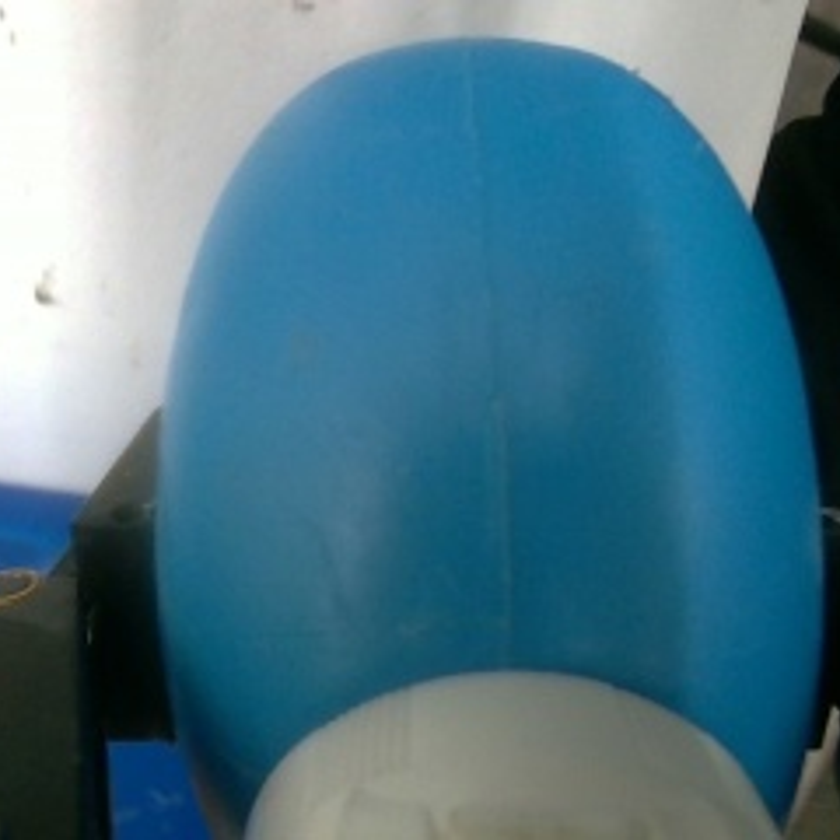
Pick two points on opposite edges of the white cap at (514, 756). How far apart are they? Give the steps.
Physical span ≈ 3.3 cm
Edges: (285, 756), (729, 756)
Span in pixels = 729 - 285 = 444 px
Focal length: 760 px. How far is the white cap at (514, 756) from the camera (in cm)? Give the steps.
Distance = focal length × physical span / span in pixels = 760 × 3.3 / 444 = 5.6 cm
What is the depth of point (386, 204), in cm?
7.0
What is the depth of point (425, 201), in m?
0.07
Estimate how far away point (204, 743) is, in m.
0.07
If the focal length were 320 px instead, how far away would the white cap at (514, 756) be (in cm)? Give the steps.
Distance = focal length × physical span / span in pixels = 320 × 3.3 / 444 = 2.4 cm
